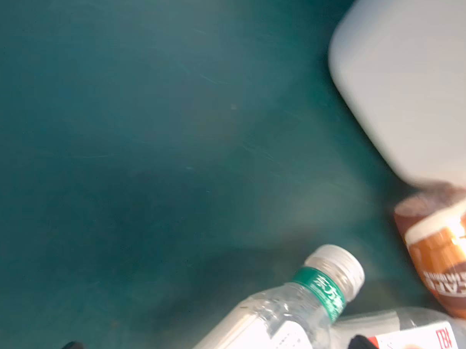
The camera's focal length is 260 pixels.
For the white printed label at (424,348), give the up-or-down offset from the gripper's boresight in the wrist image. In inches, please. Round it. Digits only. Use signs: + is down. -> 4
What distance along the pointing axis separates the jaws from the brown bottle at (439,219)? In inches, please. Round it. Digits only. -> 5
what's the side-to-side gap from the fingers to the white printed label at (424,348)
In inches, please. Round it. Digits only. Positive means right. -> 6
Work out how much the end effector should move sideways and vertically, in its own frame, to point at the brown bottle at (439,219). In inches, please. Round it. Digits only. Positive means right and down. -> (7, 1)
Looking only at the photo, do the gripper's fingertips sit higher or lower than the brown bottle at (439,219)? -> lower
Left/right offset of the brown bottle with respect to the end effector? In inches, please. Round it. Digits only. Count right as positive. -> 7
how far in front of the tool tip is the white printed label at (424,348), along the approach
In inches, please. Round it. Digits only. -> 2
